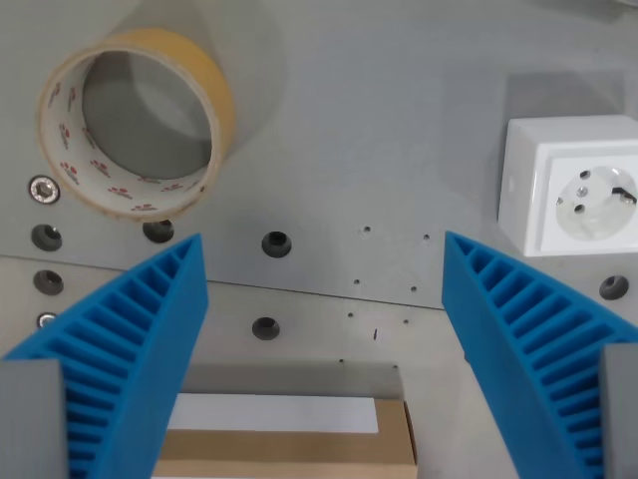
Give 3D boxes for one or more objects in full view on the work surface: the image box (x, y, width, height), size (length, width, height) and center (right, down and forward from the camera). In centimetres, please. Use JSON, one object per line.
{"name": "yellow tape roll", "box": [37, 28, 198, 194], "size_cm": [8.6, 8.2, 5.1], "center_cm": [-8.6, -5.9, 30.5]}

